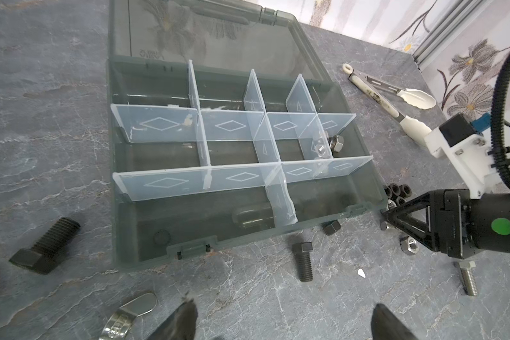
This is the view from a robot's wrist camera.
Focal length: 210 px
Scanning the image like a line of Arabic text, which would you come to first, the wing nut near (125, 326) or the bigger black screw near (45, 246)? The wing nut
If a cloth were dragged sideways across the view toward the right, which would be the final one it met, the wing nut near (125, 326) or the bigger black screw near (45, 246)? The wing nut
